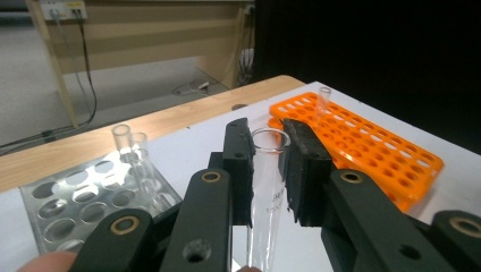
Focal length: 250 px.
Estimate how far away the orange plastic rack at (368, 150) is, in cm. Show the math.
Actual size ≈ 24.4 cm
Edges: (288, 98), (428, 189)
Size in the image = sqrt((428 - 288)^2 + (189 - 98)^2) = 167 px
Depth = focal length * actual size / size in the image = 250 * 24.4 / 167 = 36.5 cm
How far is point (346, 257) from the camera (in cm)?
6.8
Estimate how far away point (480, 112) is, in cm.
83.4
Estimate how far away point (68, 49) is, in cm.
123.4
